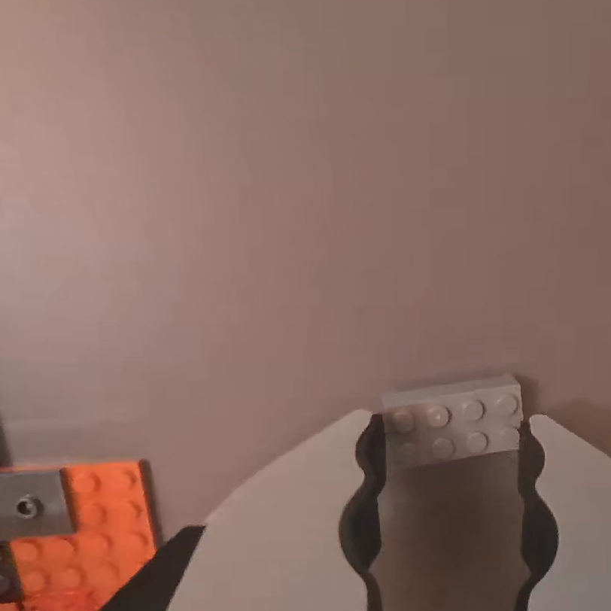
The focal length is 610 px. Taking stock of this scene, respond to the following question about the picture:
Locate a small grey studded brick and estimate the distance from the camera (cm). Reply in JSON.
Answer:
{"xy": [453, 430], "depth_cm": 14.0}

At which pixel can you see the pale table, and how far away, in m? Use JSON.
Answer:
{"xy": [439, 95], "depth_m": 0.147}

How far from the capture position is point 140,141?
0.15 m

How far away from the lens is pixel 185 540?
0.295 feet

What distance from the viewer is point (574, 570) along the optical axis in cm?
7.2

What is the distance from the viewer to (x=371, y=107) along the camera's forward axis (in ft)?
0.49

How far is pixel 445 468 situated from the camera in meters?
0.15

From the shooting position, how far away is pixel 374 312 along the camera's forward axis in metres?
0.15

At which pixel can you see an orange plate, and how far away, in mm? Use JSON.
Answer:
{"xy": [87, 556], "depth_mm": 157}

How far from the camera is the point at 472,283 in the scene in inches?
5.82

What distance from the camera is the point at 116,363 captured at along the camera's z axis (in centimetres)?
15.7
